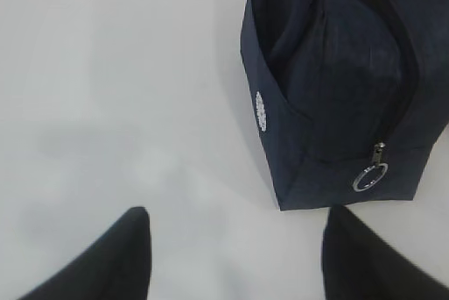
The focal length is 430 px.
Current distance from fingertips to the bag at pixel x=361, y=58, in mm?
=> 161 millimetres
